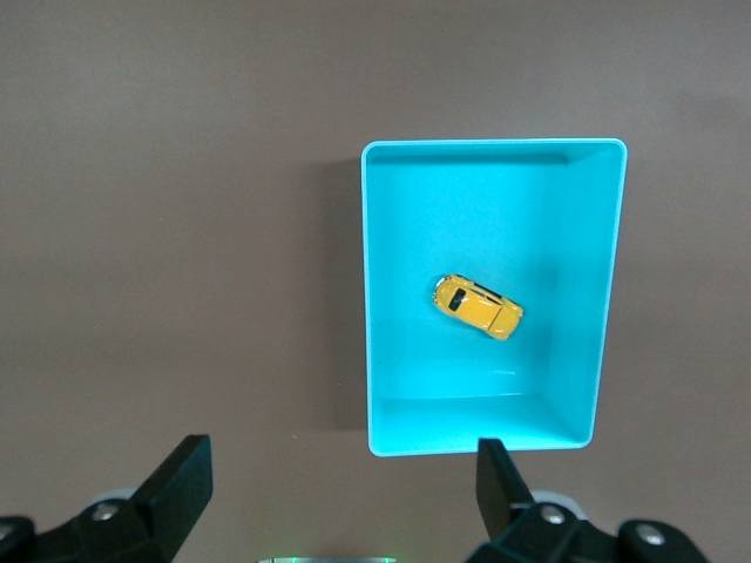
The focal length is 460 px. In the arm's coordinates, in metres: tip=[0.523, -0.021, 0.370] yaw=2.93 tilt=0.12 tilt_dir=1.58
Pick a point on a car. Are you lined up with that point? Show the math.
Car: at (477, 307)
Spot straight below the gripper: (357, 259)
Offset right in the image ≈ 0.135 m
Offset up in the image ≈ -0.052 m
Image right, in the arm's axes = (cos(yaw), sin(yaw)) = (cos(2.93), sin(2.93)) = (-0.978, 0.210)
Image up, in the arm's axes = (-sin(yaw), cos(yaw)) = (-0.210, -0.978)
Move = offset right × image right + offset up × image up = 0.135 × (-0.978, 0.210) + (-0.052) × (-0.210, -0.978) = (-0.121, 0.079) m
Target = tip + move = (0.523, -0.021) + (-0.121, 0.079) = (0.402, 0.058) m
Distance to move = √((-0.121)² + 0.079²) = 0.145 m
Lined up (within 0.02 m)? 0.145 ≥ 0.02, so no
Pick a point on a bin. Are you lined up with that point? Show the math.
Bin: at (493, 146)
Spot straight below the gripper: (357, 259)
Offset right in the image ≈ 0.130 m
Offset up in the image ≈ 0.121 m
Image right, in the arm's axes = (cos(yaw), sin(yaw)) = (cos(2.93), sin(2.93)) = (-0.978, 0.210)
Image up, in the arm's axes = (-sin(yaw), cos(yaw)) = (-0.210, -0.978)
Move = offset right × image right + offset up × image up = 0.130 × (-0.978, 0.210) + 0.121 × (-0.210, -0.978) = (-0.153, -0.091) m
Target = tip + move = (0.523, -0.021) + (-0.153, -0.091) = (0.370, -0.112) m
Distance to move = √((-0.153)² + (-0.091)²) = 0.178 m
Lined up (within 0.02 m)? 0.178 ≥ 0.02, so no
